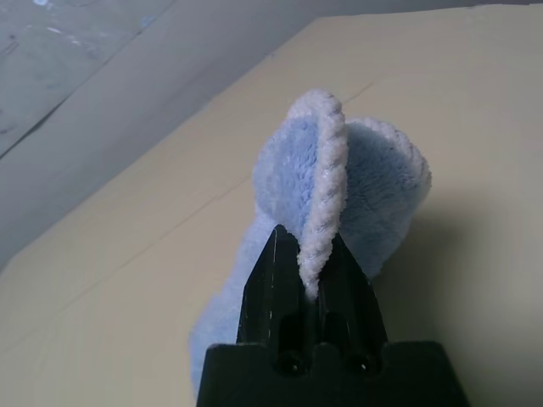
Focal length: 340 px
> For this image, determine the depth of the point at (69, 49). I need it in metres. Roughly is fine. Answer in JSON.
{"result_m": 0.69}
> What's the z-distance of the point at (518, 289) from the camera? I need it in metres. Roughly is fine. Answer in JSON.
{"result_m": 0.15}
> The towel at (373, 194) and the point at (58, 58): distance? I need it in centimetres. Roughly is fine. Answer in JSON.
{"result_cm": 81}
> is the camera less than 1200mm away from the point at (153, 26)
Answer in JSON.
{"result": true}
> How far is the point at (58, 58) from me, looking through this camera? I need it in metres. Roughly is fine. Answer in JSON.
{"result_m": 0.70}
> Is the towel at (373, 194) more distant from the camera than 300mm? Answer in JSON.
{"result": false}
